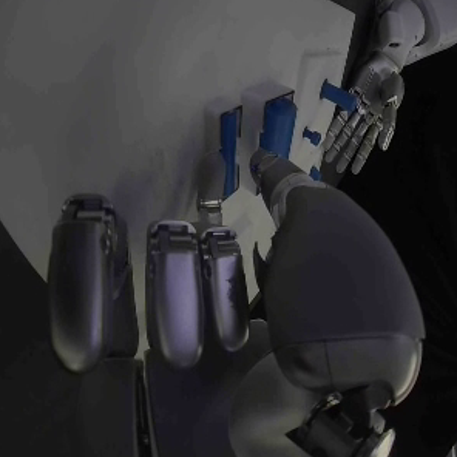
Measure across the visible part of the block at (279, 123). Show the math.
Physical span ≈ 2.2 cm
Endpoints: (263, 121), (294, 126)
Apparent span = √((294 − 263)² + (126 − 121)²) = 31 px
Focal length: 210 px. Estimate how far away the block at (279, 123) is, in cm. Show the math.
Distance = focal length × physical span / apparent span = 210 × 2.2 / 31 = 14.9 cm
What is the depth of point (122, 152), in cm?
8.9
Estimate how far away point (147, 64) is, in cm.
8.1
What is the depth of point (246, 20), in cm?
11.3
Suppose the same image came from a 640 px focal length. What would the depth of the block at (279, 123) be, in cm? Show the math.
Distance = focal length × physical span / apparent span = 640 × 2.2 / 31 = 45.4 cm
